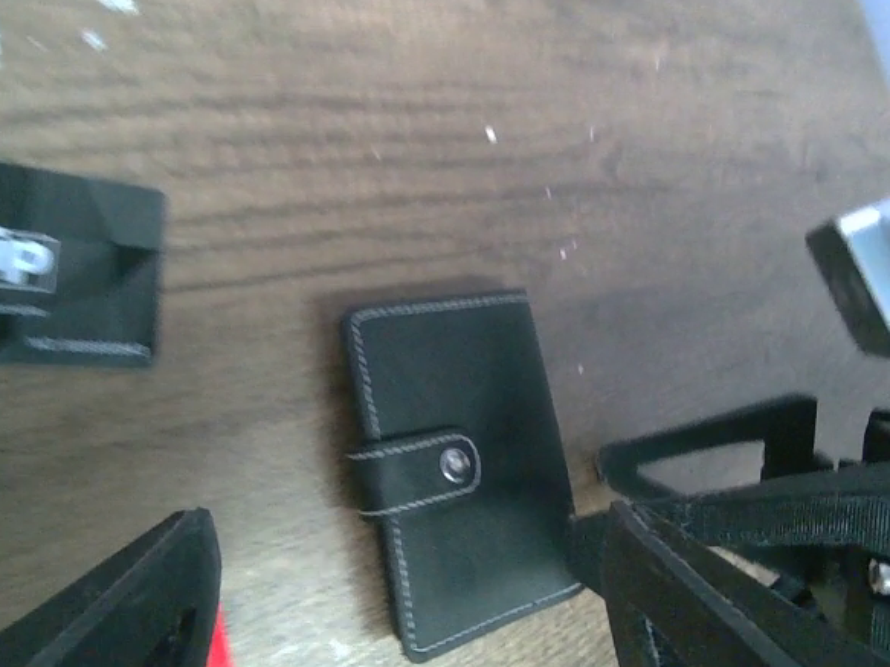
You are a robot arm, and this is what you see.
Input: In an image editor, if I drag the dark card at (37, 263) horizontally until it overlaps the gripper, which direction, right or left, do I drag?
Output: right
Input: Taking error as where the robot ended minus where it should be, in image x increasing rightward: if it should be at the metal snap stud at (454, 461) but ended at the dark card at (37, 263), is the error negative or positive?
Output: negative
